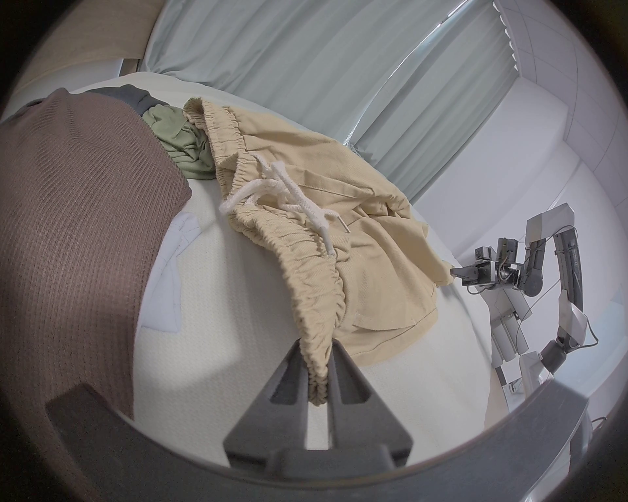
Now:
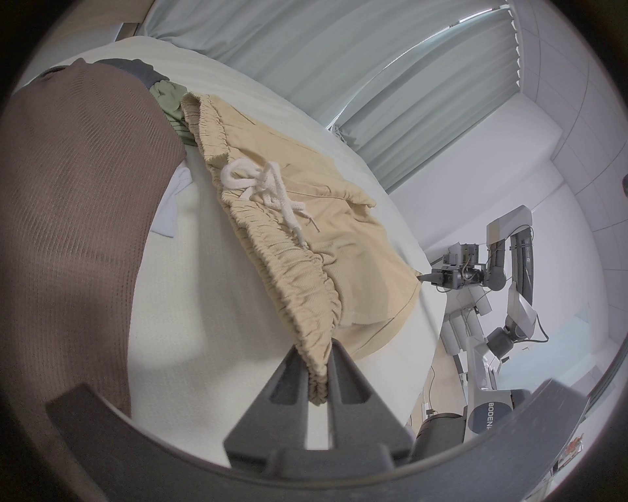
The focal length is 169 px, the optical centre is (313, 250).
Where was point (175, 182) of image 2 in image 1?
[175, 237]
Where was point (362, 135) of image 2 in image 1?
[378, 149]
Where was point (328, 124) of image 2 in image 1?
[343, 141]
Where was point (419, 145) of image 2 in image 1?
[436, 151]
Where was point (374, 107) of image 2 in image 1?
[386, 119]
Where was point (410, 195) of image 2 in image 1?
[433, 204]
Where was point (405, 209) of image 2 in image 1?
[431, 219]
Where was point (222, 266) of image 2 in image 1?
[261, 367]
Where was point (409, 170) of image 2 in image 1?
[428, 178]
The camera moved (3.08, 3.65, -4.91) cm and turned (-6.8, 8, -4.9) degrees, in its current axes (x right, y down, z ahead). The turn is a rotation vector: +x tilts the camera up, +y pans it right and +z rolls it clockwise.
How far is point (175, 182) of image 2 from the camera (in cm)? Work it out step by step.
In image 1: (175, 237)
Lens distortion: too large to triangulate
Estimated depth ~ 11.9 cm
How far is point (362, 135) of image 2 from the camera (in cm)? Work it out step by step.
In image 1: (378, 149)
Lens distortion: too large to triangulate
Estimated depth ~ 128.9 cm
